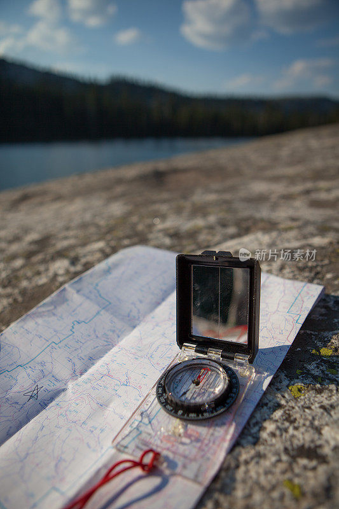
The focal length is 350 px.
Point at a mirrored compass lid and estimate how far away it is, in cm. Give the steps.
Pixel: (218, 303)
Edges: (205, 252), (231, 357)
Size in pixels = √((231 − 205)² + (357 − 252)²) = 108 px
True size ≈ 8.2 cm
Depth = focal length × true size / size in pixels = 350 × 8.2 / 108 = 26.6 cm
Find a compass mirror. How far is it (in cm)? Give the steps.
Pixel: (220, 303)
Edges: (214, 266), (226, 340)
Size in pixels = √((226 − 214)² + (340 − 266)²) = 75 px
True size ≈ 5.7 cm
Depth = focal length × true size / size in pixels = 350 × 5.7 / 75 = 26.6 cm
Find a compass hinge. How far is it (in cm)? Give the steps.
Pixel: (201, 351)
Edges: (181, 348), (223, 355)
Size in pixels = √((223 − 181)² + (355 − 348)²) = 43 px
True size ≈ 3.3 cm
Depth = focal length × true size / size in pixels = 350 × 3.3 / 43 = 26.9 cm
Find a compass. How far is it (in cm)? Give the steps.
Pixel: (197, 389)
Edges: (156, 395), (238, 383)
Size in pixels = √((238 − 156)² + (395 − 383)²) = 83 px
True size ≈ 5.6 cm
Depth = focal length × true size / size in pixels = 350 × 5.6 / 83 = 23.6 cm
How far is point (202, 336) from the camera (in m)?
0.28
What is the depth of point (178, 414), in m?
0.22
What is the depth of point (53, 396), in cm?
26.4
